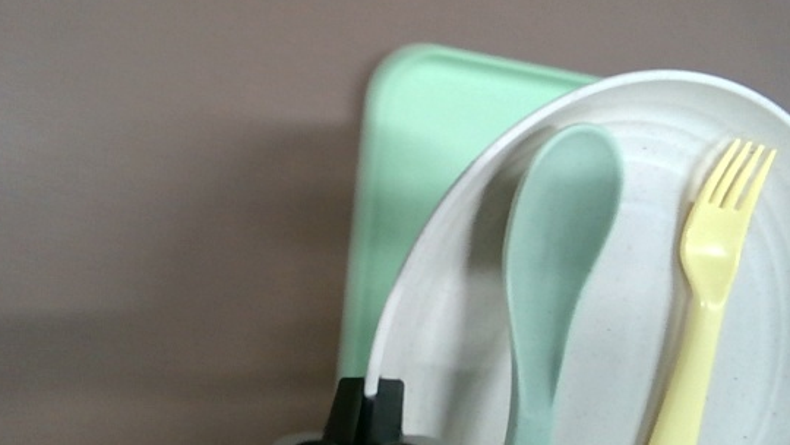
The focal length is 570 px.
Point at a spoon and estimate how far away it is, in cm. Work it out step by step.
Location: (565, 207)
Edges: (510, 401), (587, 125)
Span in the image = sqrt((587 - 510)^2 + (401 - 125)^2) = 287 px
Physical span: about 8.9 cm
Distance from the camera = focal length * physical span / span in the image = 570 * 8.9 / 287 = 17.7 cm
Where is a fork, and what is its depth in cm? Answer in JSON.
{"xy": [720, 214], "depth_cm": 19.7}
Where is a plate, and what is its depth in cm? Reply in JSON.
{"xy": [786, 404], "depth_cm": 21.2}
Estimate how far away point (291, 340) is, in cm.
30.2
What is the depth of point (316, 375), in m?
0.308
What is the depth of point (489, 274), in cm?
18.2
